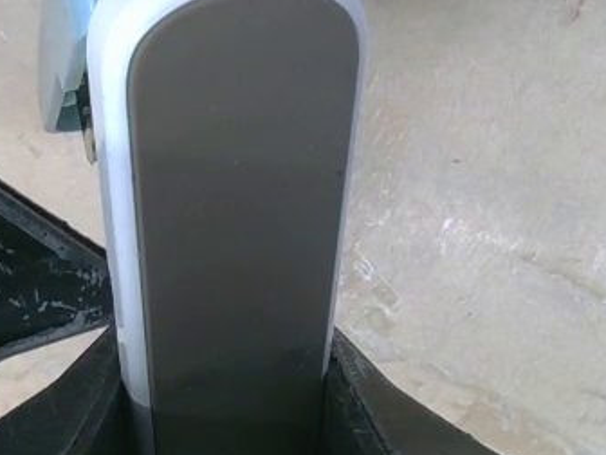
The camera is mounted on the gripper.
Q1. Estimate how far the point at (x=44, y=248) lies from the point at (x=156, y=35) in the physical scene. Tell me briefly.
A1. The point at (x=156, y=35) and the point at (x=44, y=248) sit about 9.1 centimeters from each other.

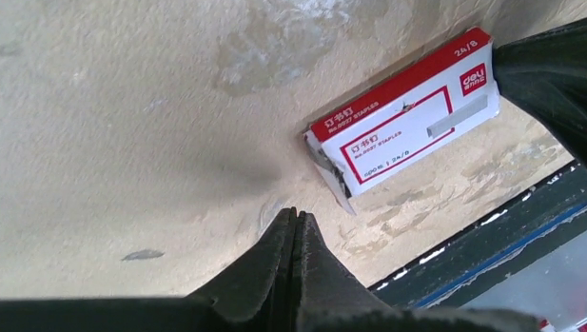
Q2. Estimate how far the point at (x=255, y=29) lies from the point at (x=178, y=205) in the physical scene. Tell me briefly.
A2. The point at (x=178, y=205) and the point at (x=255, y=29) sit about 7.1 centimeters from each other.

